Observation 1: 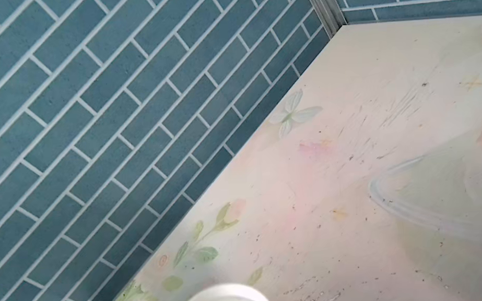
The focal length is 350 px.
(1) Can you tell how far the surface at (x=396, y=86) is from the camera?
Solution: 519 mm.
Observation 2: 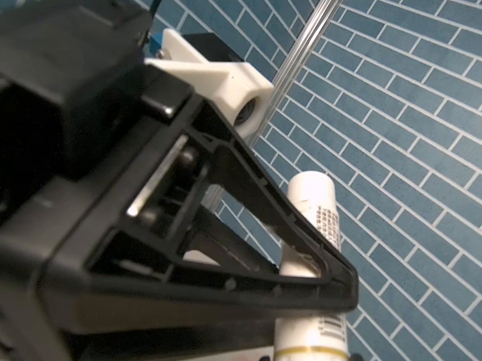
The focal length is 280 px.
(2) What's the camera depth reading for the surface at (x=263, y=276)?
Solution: 77 mm.
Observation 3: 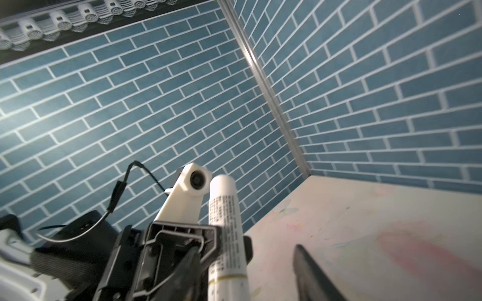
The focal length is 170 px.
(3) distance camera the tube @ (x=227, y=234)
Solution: 117 mm.
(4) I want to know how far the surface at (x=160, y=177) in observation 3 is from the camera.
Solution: 623 mm.
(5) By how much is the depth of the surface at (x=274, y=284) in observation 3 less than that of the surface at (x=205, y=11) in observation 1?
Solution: 251 mm.
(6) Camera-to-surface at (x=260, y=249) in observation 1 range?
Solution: 478 mm.
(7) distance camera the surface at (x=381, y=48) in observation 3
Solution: 378 mm.
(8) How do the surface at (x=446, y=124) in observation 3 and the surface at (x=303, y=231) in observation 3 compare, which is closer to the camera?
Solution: The surface at (x=446, y=124) in observation 3.
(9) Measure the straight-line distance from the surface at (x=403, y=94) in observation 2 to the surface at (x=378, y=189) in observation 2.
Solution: 198 mm.
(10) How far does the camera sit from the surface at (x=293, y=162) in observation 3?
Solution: 826 mm.
